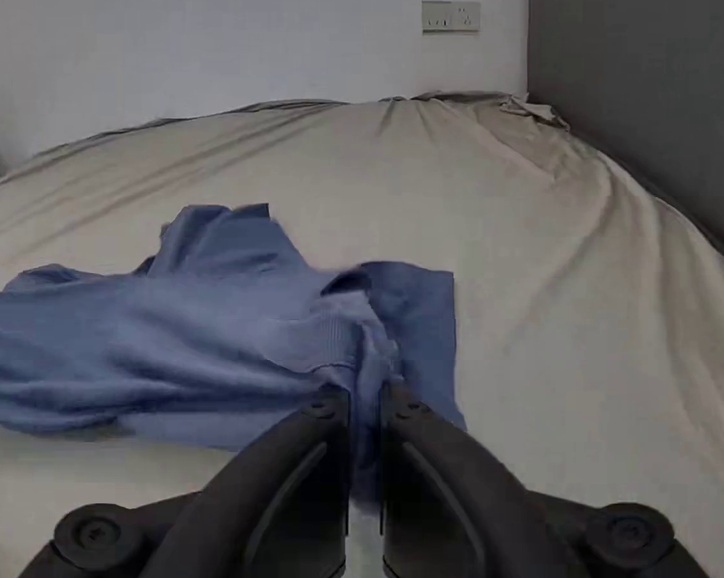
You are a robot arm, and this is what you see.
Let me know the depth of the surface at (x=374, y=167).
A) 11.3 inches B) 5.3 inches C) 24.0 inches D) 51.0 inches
C
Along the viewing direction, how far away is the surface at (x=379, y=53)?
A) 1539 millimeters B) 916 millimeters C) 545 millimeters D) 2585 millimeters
B
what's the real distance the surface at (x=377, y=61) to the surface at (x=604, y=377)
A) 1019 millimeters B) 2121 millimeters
A
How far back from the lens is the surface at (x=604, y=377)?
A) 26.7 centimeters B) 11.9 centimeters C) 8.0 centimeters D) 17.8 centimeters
A
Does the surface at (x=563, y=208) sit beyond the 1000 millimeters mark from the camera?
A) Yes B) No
B
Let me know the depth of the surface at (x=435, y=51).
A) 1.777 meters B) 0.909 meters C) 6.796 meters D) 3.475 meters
B
